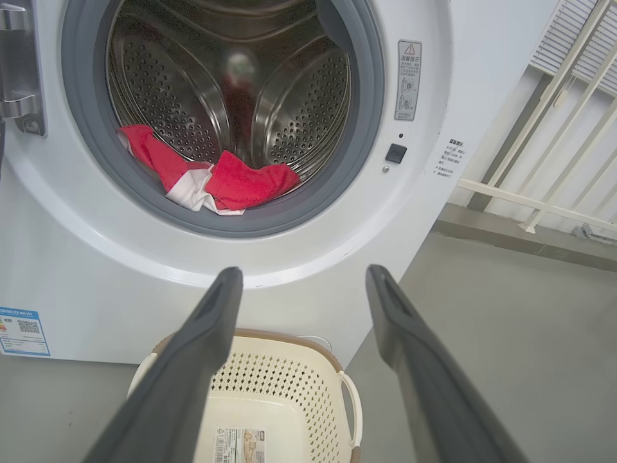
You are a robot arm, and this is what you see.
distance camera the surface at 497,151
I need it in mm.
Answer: 1508 mm.
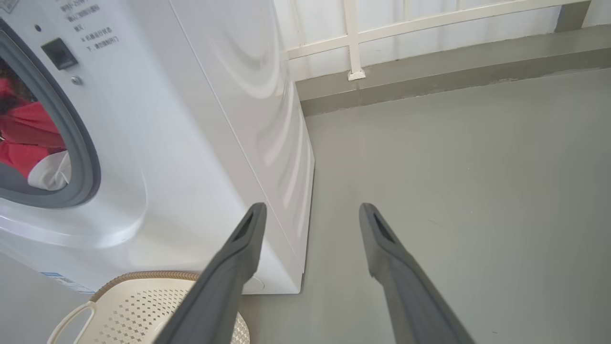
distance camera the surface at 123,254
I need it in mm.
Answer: 389 mm.
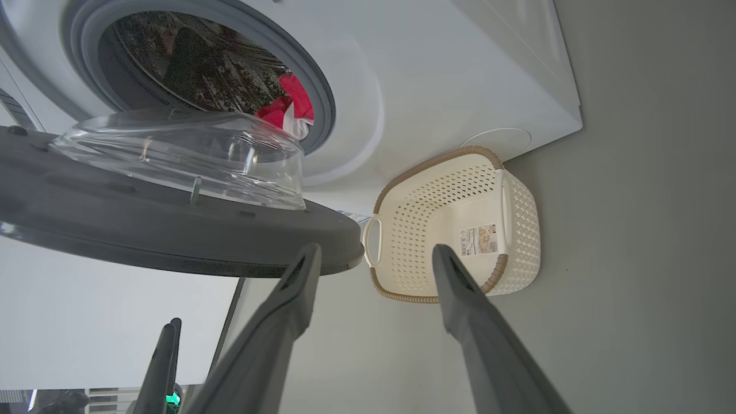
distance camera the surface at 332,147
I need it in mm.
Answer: 502 mm.
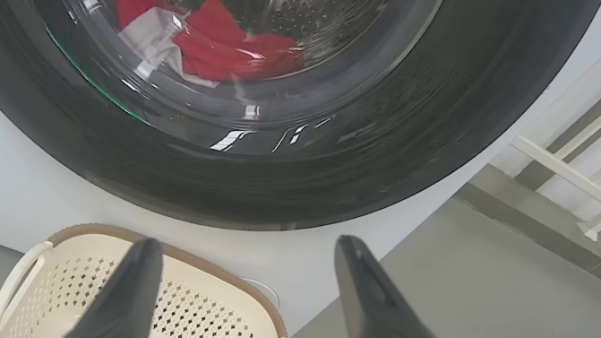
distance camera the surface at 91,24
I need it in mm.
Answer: 364 mm.
